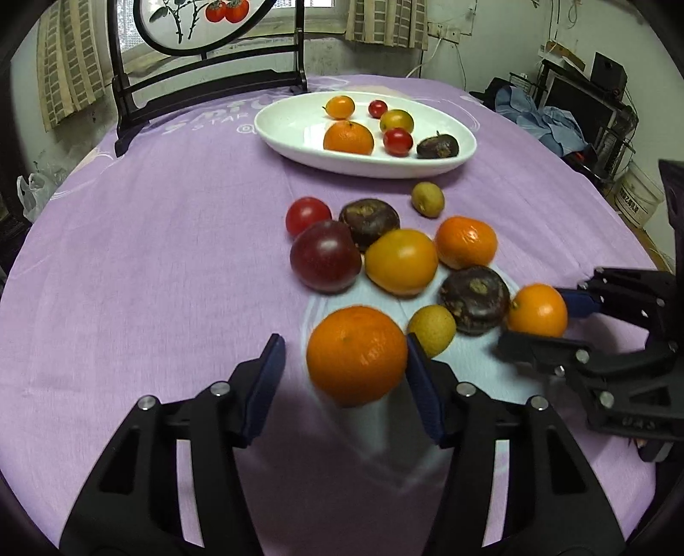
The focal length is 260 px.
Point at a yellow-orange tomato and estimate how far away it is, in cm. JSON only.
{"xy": [402, 262], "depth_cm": 13.4}
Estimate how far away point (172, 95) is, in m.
0.32
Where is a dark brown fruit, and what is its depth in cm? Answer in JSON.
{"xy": [475, 303], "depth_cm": 12.7}
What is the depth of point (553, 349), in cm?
9.3
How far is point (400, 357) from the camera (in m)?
0.10
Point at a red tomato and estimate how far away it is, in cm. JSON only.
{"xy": [308, 213], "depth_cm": 15.9}
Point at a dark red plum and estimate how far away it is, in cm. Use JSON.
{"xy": [324, 256], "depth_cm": 13.3}
